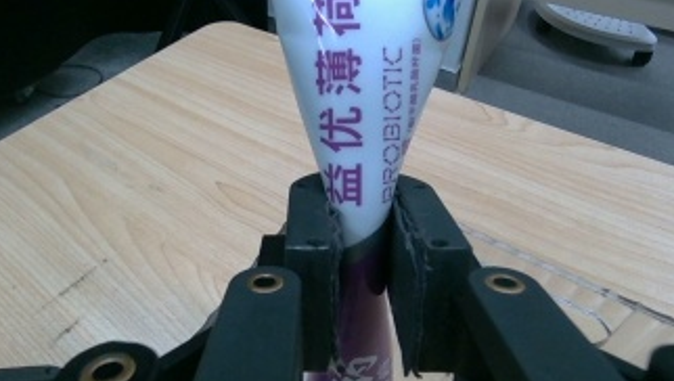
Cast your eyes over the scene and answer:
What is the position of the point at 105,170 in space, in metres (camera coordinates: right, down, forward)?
(-0.155, -0.013, 0.297)

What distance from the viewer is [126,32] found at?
4.640ft

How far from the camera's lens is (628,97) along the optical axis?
1.411m

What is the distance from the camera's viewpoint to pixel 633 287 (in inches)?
9.80

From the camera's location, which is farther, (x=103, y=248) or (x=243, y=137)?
(x=243, y=137)

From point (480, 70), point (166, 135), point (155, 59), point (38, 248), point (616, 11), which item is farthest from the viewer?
point (480, 70)

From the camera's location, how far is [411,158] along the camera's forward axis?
0.315 meters

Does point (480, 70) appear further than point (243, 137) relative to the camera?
Yes

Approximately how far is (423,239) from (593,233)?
0.787 feet

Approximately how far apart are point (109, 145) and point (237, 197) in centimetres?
11.1

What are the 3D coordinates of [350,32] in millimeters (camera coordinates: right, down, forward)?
(2, -27, 76)

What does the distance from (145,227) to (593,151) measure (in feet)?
0.995

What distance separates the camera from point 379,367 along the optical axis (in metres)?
0.098

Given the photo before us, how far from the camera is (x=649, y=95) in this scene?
1421 millimetres

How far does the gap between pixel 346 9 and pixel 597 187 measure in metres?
0.283

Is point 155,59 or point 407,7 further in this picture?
point 155,59

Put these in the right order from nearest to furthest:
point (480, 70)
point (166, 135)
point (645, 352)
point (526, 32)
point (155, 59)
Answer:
point (645, 352) → point (166, 135) → point (155, 59) → point (480, 70) → point (526, 32)

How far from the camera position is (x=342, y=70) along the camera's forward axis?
0.079 meters

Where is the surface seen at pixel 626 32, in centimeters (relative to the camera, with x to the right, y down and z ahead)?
(92.8, -50.8, 148.0)

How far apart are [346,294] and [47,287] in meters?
0.212

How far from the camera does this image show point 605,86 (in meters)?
1.451

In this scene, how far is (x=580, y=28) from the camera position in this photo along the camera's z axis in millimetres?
1513

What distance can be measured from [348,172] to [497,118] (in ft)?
0.959
